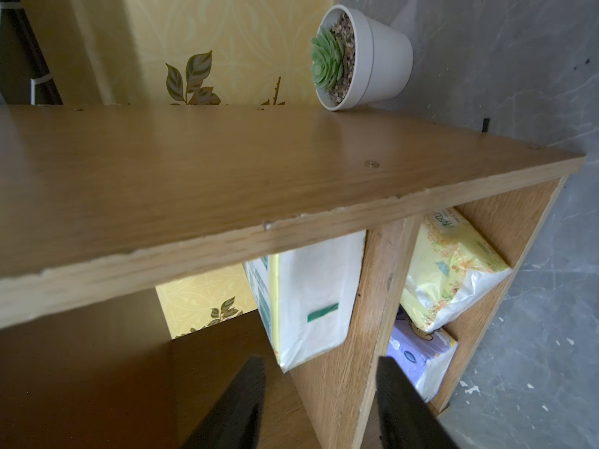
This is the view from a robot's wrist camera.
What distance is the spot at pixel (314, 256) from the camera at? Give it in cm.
Approximately 12.1 centimetres.
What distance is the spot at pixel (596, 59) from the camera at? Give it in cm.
Approximately 15.7 centimetres.
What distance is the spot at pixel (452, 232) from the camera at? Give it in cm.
Approximately 22.0 centimetres.
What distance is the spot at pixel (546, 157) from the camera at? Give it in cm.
Approximately 15.8 centimetres.
